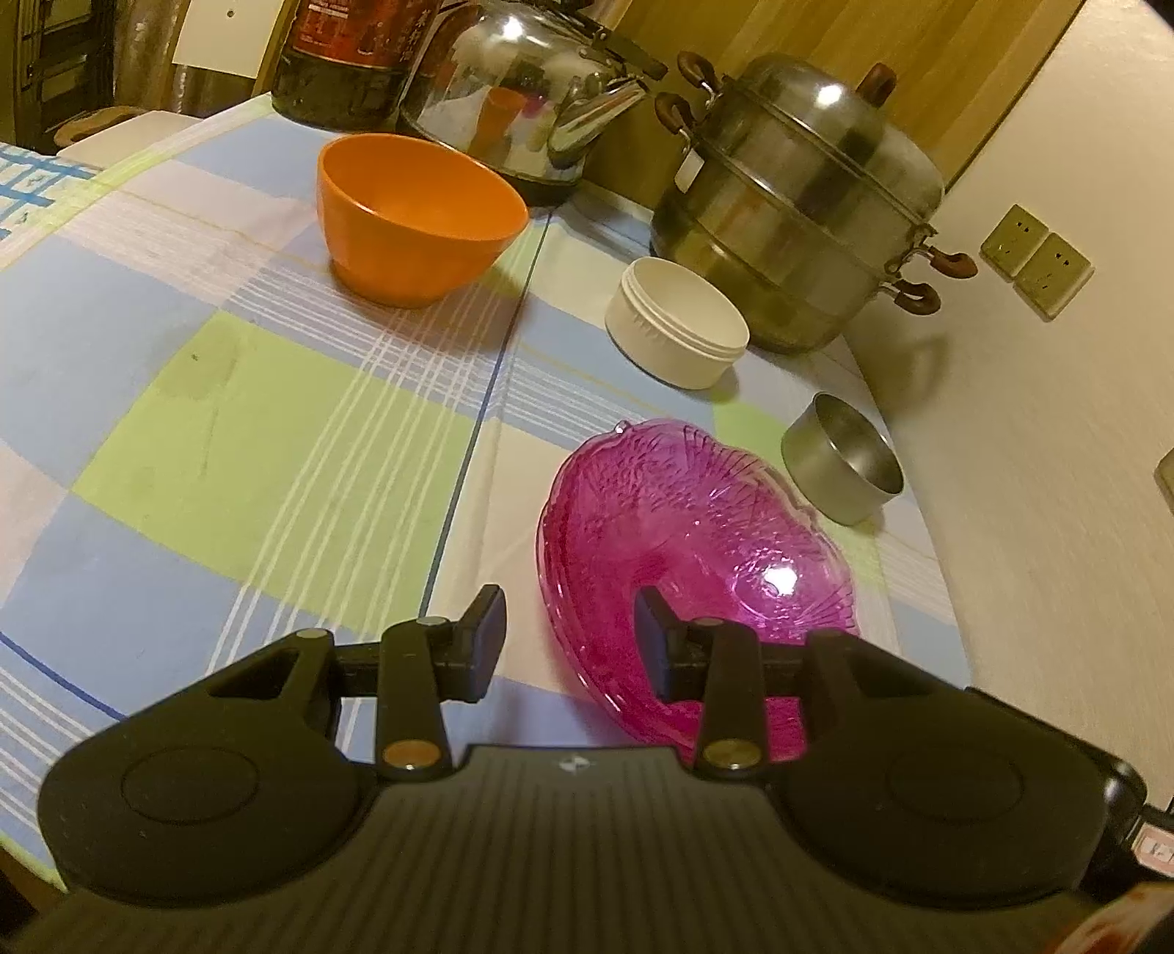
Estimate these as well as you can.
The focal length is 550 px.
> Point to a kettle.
(527, 88)
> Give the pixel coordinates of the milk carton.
I can't see the milk carton here.
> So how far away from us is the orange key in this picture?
I don't see any orange key in this image.
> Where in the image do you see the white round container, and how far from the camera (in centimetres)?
(675, 322), 38.3cm
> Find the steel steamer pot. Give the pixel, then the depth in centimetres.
(799, 197), 42.4cm
